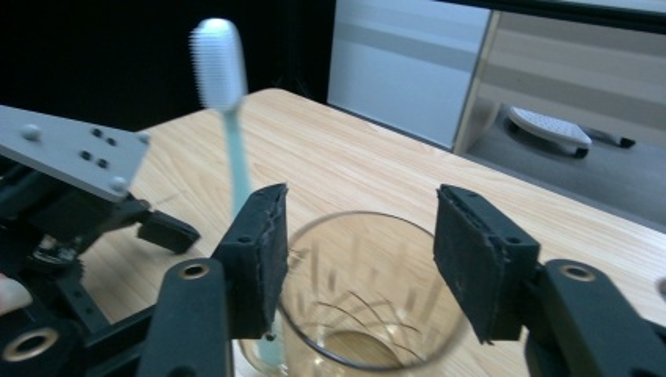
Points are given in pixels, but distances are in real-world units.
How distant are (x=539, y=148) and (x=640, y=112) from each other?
0.626 metres

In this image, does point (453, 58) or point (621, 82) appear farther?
point (453, 58)

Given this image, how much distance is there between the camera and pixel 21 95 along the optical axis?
1035mm

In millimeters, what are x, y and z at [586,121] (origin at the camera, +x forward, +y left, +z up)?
(1203, -903, 236)

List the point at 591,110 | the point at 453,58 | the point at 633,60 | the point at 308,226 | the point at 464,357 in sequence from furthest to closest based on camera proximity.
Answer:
the point at 453,58 → the point at 591,110 → the point at 633,60 → the point at 464,357 → the point at 308,226

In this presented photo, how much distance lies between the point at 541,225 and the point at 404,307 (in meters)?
0.216

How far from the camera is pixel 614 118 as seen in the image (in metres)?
1.151

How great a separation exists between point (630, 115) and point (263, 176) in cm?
132.4

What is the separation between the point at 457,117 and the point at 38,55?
1.489 meters

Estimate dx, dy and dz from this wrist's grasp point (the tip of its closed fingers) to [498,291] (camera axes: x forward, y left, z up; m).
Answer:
(-0.041, -0.026, -0.015)

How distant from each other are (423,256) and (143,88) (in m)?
1.442

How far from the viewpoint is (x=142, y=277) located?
249mm

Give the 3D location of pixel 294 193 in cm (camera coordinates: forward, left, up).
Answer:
(34.2, 3.8, -0.6)

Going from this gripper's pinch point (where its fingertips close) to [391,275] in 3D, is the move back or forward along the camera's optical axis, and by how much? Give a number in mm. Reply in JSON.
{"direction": "forward", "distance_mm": 66}

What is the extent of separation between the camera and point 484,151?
5.459 feet

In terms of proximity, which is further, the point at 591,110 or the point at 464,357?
the point at 591,110

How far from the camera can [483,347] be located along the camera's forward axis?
0.724 feet

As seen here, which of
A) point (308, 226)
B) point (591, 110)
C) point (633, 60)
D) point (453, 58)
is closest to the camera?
point (308, 226)

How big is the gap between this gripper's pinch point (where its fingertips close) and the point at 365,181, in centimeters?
25.6

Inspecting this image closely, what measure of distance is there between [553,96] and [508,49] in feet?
0.779

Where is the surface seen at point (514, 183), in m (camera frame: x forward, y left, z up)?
(0.381, -0.204, 0.006)

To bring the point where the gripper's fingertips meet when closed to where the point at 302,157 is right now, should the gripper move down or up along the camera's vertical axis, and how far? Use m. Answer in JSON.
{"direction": "up", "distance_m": 0.042}

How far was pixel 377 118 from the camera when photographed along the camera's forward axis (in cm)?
169.5

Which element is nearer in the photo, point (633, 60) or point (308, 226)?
point (308, 226)

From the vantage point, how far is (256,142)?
0.421 metres

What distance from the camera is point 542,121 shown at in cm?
173.3

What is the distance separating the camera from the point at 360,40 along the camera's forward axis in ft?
5.116
